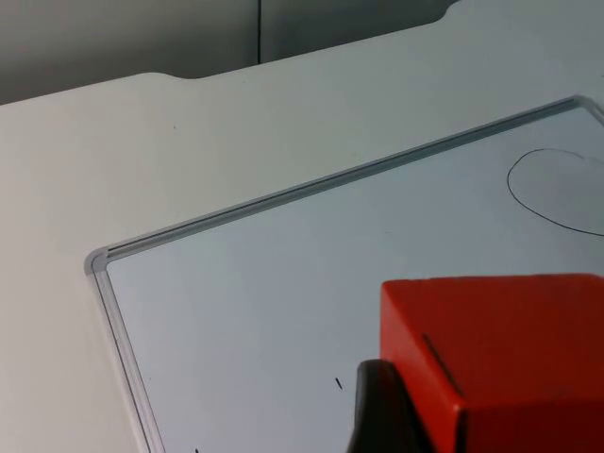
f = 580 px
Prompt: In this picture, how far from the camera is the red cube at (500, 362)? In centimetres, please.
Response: 9.0 centimetres

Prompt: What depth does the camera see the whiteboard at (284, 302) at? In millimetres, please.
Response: 520 millimetres

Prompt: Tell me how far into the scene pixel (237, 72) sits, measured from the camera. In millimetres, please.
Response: 696 millimetres

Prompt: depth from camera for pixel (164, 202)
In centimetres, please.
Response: 57.7 centimetres

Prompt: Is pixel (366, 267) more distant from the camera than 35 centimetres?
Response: yes

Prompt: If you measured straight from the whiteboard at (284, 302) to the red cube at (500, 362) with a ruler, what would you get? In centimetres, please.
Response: 43.4 centimetres

